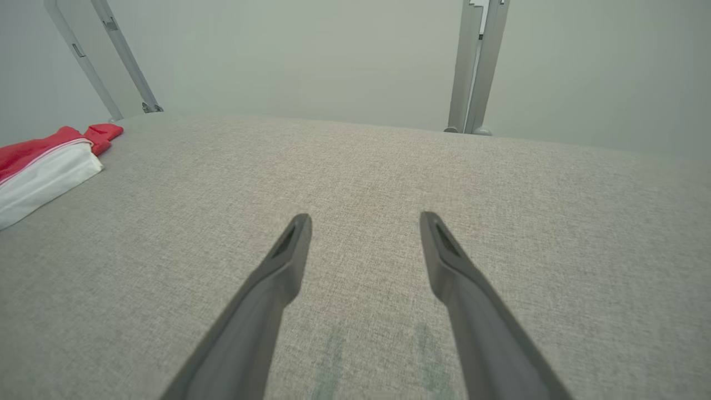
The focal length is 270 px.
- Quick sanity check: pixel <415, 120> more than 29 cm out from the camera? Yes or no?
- yes
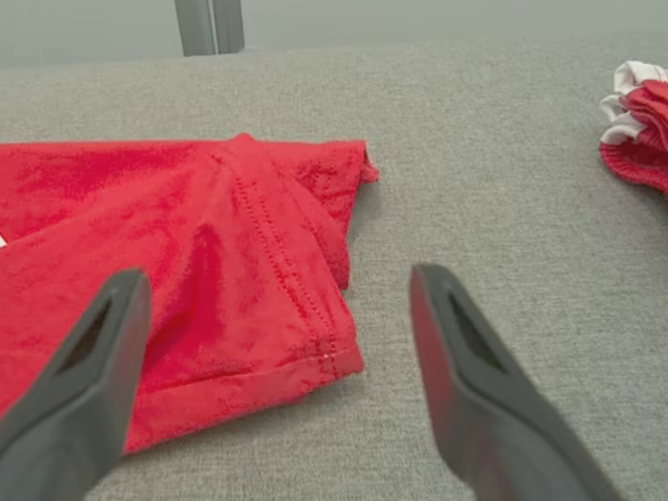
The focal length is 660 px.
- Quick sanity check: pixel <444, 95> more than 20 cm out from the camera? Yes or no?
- yes
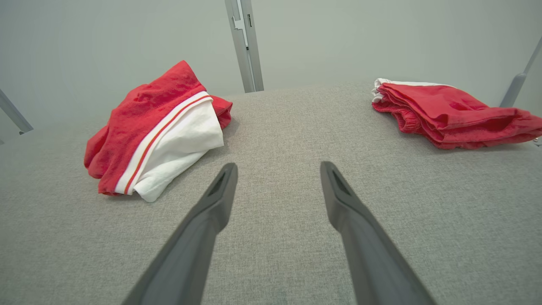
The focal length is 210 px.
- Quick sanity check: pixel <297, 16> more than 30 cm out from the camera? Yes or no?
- yes
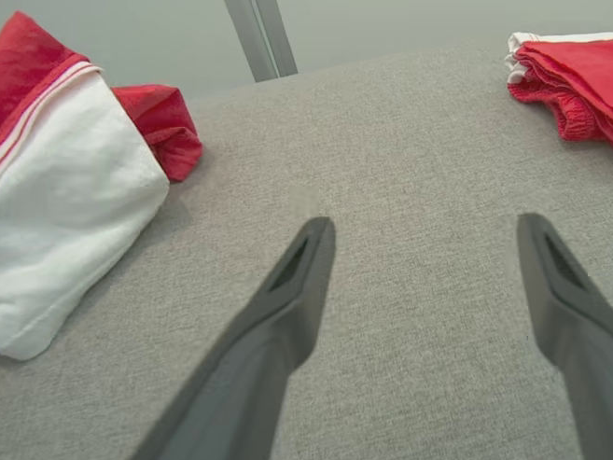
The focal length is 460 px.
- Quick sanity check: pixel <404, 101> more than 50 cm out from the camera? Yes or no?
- no
